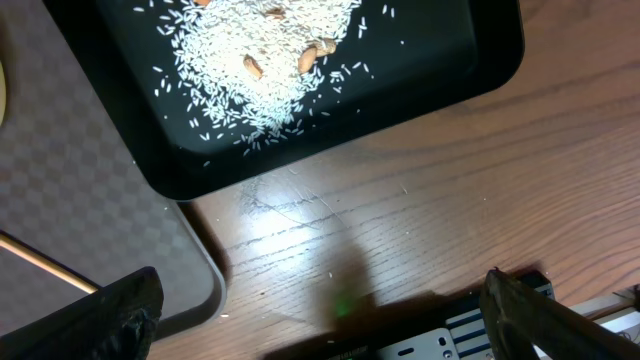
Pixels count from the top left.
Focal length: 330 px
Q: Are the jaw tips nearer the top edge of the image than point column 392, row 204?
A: No.
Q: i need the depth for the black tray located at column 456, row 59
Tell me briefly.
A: 24.8 cm.
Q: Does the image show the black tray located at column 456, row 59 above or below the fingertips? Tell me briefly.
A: In the image, the black tray located at column 456, row 59 is above the fingertips.
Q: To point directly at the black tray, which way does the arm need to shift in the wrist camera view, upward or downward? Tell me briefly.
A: Up, in the image.
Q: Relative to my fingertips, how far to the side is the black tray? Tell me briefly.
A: Maybe 10.6 cm right.
